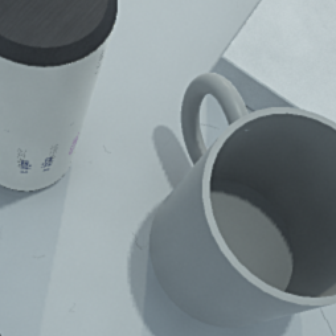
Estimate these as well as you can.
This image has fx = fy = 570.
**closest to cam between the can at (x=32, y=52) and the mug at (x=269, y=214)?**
The can

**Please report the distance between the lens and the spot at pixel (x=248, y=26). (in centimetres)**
33.8 centimetres

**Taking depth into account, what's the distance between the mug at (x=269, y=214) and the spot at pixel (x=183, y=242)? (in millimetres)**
89 millimetres

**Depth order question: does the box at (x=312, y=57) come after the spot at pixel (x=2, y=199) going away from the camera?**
Yes

